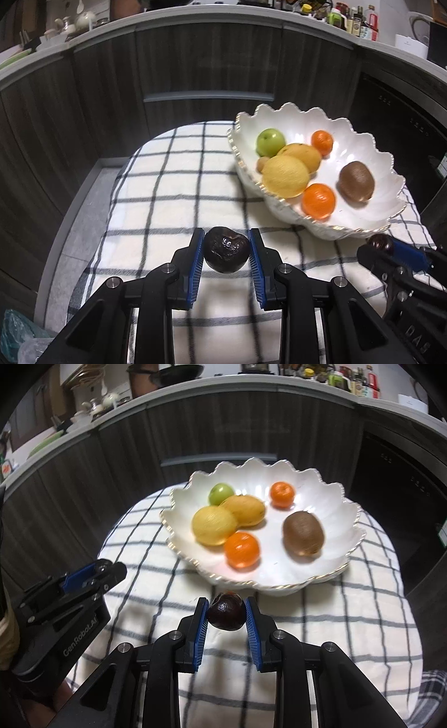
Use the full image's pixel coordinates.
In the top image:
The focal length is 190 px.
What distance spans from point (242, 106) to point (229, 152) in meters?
0.54

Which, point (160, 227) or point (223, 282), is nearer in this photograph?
point (223, 282)

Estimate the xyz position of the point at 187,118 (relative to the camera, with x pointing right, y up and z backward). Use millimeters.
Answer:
(-167, 296, -829)

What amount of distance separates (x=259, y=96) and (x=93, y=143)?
3.078 feet

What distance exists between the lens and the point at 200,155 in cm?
32.1

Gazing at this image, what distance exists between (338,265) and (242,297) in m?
0.12

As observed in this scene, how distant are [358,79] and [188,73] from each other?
776 millimetres

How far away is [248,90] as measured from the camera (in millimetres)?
741

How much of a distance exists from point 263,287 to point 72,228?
102.8cm

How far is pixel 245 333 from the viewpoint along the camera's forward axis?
0.426 feet

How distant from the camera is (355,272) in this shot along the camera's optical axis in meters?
0.17

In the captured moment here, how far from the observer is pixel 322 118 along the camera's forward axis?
0.33 meters

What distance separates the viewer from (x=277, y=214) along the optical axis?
0.19m

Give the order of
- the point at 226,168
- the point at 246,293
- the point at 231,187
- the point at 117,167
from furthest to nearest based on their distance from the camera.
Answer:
1. the point at 117,167
2. the point at 226,168
3. the point at 231,187
4. the point at 246,293

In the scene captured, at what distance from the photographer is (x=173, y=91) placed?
73.5 centimetres

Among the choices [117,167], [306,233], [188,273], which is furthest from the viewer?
[117,167]

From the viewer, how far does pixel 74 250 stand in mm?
617

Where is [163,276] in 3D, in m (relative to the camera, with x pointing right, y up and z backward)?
(-0.026, -0.041, -0.071)

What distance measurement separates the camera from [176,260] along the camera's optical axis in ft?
0.28

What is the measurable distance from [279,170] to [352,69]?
0.84 m

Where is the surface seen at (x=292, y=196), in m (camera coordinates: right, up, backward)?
(0.086, -0.018, -0.223)

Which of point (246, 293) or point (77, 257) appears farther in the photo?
point (77, 257)

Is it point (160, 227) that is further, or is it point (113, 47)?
point (113, 47)
